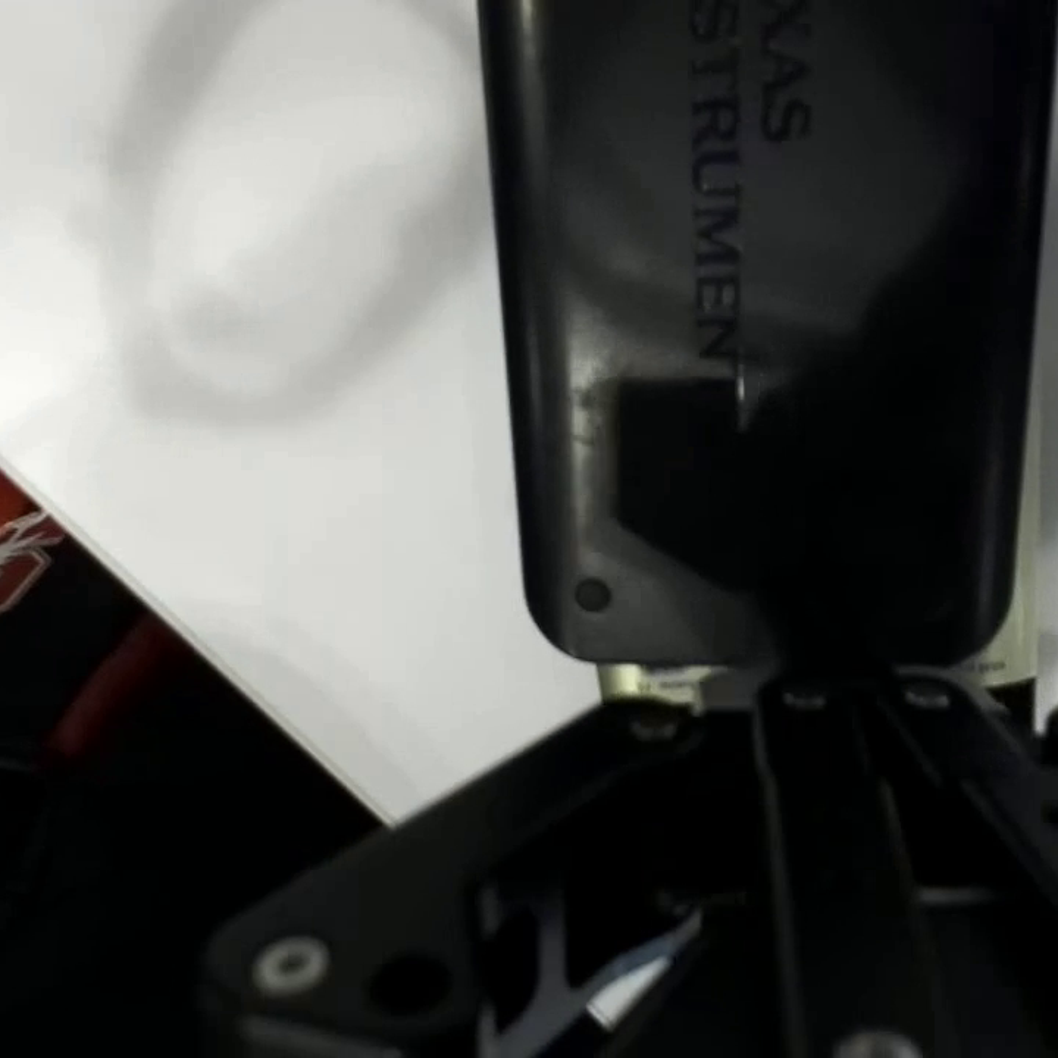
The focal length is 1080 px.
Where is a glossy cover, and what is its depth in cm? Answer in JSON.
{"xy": [766, 152], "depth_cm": 12.8}
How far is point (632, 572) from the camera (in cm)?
14.7
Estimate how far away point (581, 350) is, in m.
0.139
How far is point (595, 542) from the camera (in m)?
0.147
